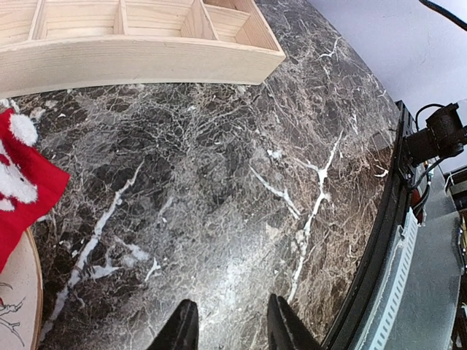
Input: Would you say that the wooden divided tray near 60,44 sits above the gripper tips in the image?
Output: Yes.
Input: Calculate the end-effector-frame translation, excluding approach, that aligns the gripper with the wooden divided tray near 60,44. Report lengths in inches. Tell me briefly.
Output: Move 4.5 in to the left and 4.5 in up.
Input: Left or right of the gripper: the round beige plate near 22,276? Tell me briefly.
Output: Left, that's it.
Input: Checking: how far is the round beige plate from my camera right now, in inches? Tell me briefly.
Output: Around 4.2 in.
